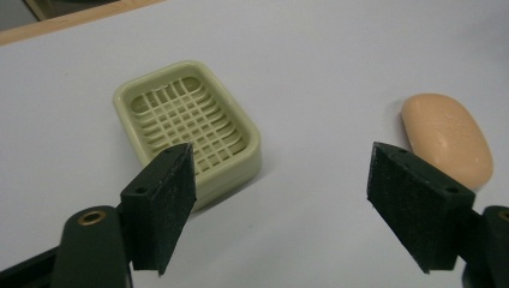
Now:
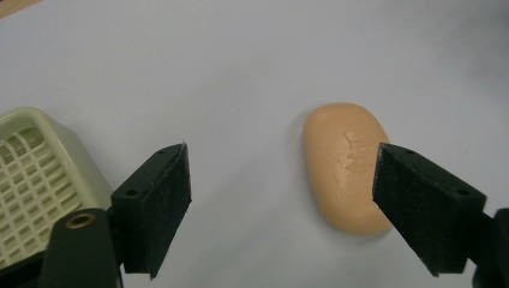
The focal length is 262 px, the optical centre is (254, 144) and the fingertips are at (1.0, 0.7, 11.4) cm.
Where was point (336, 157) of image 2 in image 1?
[437, 127]
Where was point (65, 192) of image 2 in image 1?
[218, 123]
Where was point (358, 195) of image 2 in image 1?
[459, 154]
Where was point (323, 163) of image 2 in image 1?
[426, 130]
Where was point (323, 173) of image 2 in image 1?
[427, 137]
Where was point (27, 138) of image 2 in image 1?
[185, 84]
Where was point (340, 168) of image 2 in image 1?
[441, 135]
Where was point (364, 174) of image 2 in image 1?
[461, 141]
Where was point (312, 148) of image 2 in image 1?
[415, 120]
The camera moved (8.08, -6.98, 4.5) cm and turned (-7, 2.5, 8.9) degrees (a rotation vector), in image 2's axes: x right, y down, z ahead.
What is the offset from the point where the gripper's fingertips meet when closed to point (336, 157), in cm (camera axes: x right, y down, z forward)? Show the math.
In image 1: (437, 127)
Lens distortion: small
Without the rotation = (437, 127) rotated by (7, -2.5, -8.9) degrees = (417, 68)
Parallax in y = 68 − 157 = -89 px
Pixels from centre = 68 − 144 = -76 px
Depth = (focal length × move down − pixels from centre × move ahead) ÷ parallax = (262 × (-6.98) − (-76) × 4.5) ÷ (-89) = (-1828.76 − (-342)) ÷ (-89) = -1486.76 ÷ (-89) = 16.7 cm
Right of the camera = (x − centre x) × depth ÷ focal length = (336 − 254) × 16.7 ÷ 262 = 5.2 cm
Down from the camera = (y − centre y) × depth ÷ focal length = (157 − 144) × 16.7 ÷ 262 = 0.8 cm
From the fingertips = (right, down, depth) − fingertips = (5.2, 0.8, 16.7) − (1.0, 0.7, 11.4) = (4.2, 0.1, 5.3) cm
Between the fingers? no
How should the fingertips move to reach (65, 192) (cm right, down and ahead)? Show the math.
In image 1: (218, 123)
Lens distortion: small
Without the rotation = (218, 123) rotated by (7, -2.5, -8.9) degrees = (200, 97)
Parallax in x = 200 − 65 = 135 px
Pixels from centre = 200 − 254 = -54 px
Depth = (focal length × move right − pixels from centre × move ahead) ÷ parallax = (262 × 8.08 − (-54) × 4.5) ÷ 135 = (2116.96 − (-243)) ÷ 135 = 2359.96 ÷ 135 = 17.5 cm
Right of the camera ≈ -12.8 cm
Down from the camera ≈ 3.3 cm
From the fingertips = (right, down, depth) − fingertips = (-12.8, 3.3, 17.5) − (1.0, 0.7, 11.4) = (-13.8, 2.6, 6.1) cm
Between the fingers? no
